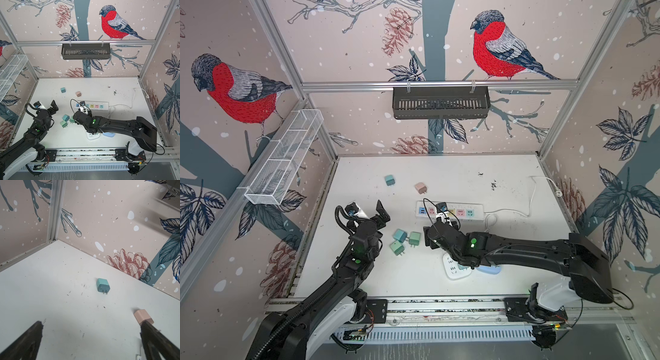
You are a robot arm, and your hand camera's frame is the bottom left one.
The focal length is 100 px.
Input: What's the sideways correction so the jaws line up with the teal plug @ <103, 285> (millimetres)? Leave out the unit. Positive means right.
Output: 50
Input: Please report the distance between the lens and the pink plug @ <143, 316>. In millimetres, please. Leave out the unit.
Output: 324
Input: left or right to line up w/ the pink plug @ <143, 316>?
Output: right
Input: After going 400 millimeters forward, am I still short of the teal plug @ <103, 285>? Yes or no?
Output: no
